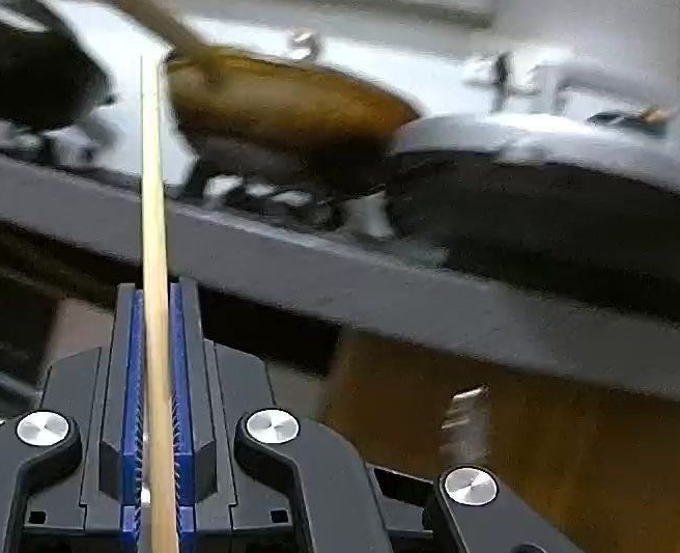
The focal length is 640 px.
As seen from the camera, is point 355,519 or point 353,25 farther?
point 353,25

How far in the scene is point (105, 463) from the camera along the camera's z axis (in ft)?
0.253

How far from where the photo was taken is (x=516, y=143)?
0.371 meters

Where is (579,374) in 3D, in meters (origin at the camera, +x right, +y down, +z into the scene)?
(0.150, 0.064, 0.373)

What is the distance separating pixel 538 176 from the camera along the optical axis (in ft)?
1.163

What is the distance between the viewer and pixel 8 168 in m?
0.409

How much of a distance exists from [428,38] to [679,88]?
441 mm

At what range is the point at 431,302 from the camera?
1.254 feet

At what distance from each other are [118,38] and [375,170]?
62.7 centimetres

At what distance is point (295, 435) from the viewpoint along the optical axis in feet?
0.276

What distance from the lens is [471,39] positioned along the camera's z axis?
96.5 cm

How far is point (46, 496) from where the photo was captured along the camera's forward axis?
0.235 feet

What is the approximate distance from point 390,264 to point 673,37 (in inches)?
33.28

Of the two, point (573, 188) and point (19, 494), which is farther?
point (573, 188)

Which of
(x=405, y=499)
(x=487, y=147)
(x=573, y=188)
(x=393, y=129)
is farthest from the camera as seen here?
(x=393, y=129)

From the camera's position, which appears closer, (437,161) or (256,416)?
(256,416)

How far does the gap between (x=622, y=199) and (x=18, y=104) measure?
776mm

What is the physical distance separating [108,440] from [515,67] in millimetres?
992

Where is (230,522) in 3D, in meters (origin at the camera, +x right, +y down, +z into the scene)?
(-0.012, 0.031, 0.075)

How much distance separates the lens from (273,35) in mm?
1002

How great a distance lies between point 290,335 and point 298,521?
36.4 cm

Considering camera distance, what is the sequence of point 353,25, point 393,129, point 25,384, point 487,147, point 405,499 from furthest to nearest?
point 353,25 > point 393,129 > point 25,384 > point 487,147 > point 405,499

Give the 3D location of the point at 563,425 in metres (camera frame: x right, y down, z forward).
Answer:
(0.152, 0.102, 0.401)
